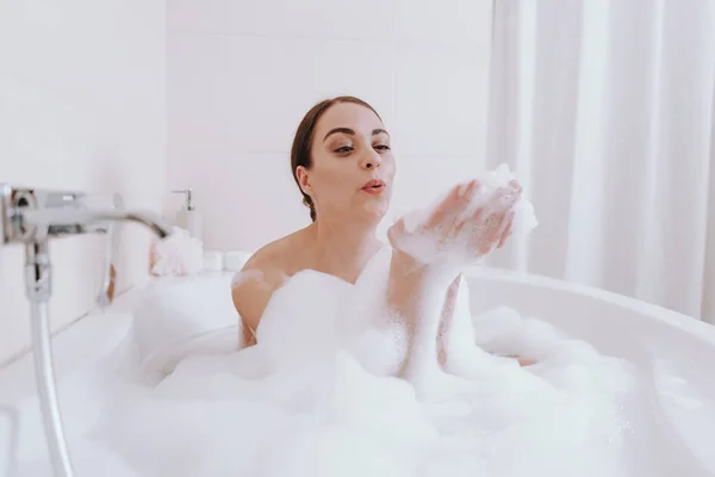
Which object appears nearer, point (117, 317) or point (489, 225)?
point (489, 225)

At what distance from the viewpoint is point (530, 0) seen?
1965 mm

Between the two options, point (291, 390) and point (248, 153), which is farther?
point (248, 153)

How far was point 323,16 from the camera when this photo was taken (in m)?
2.08

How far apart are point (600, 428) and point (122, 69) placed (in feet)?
4.04

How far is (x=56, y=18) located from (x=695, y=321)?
1166 mm

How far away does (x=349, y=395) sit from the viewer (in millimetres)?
1006

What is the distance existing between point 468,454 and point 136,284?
1.04 m

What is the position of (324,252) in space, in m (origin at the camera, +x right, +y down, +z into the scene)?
(-0.07, 0.03, 1.34)

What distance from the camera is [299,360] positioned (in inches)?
44.8

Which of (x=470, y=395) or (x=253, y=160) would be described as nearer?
(x=470, y=395)

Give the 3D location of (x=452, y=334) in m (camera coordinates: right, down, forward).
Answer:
(0.18, 0.19, 1.23)

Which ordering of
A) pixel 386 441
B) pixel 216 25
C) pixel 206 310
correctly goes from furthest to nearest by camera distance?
pixel 216 25 → pixel 206 310 → pixel 386 441

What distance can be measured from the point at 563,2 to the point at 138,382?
1.63 metres

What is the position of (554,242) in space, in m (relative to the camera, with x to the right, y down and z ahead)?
(0.63, 0.01, 2.03)

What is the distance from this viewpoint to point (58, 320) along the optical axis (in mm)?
1051

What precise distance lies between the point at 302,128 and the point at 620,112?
1114 mm

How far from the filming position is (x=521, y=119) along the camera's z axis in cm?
198

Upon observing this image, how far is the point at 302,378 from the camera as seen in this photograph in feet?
3.54

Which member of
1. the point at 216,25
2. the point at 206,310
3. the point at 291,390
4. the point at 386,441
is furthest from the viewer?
the point at 216,25

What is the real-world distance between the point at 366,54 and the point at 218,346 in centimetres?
113

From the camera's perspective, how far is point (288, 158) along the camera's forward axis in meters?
2.08

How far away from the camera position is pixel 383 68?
211 cm
